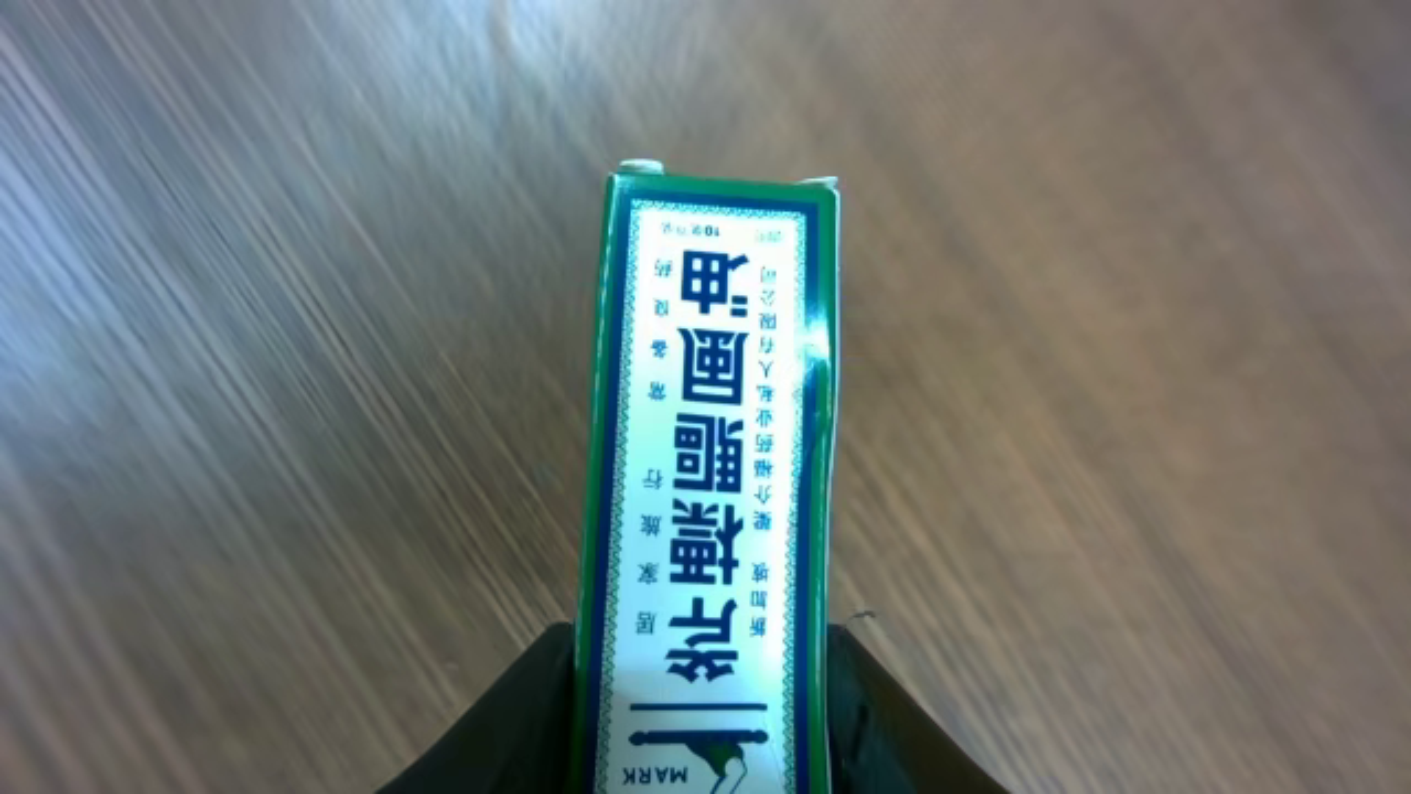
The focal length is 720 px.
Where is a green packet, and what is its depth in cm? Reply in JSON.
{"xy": [702, 596], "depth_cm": 8.0}
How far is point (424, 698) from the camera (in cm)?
13.5
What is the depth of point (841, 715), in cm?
7.6
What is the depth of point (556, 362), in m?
0.143
